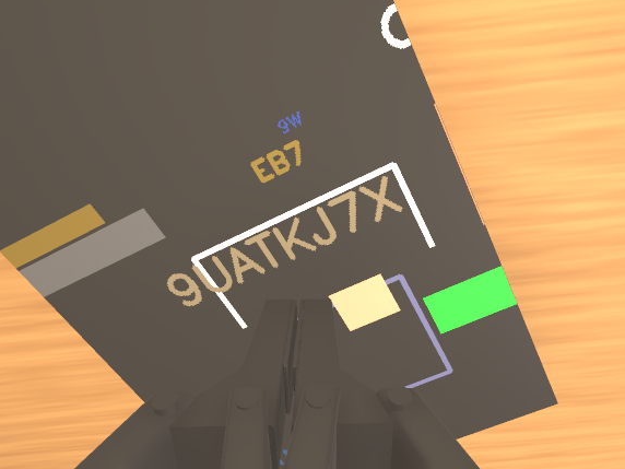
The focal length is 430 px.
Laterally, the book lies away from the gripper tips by 0.016 meters to the left.
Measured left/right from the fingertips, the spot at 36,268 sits 0.084 meters to the left.
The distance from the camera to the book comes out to 0.124 meters.
